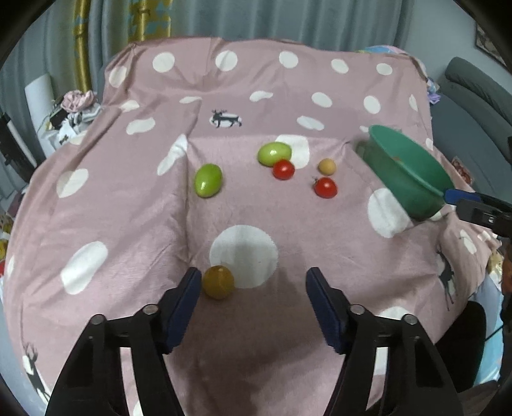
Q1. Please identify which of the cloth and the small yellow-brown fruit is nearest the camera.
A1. the small yellow-brown fruit

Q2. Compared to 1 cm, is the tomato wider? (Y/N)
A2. Y

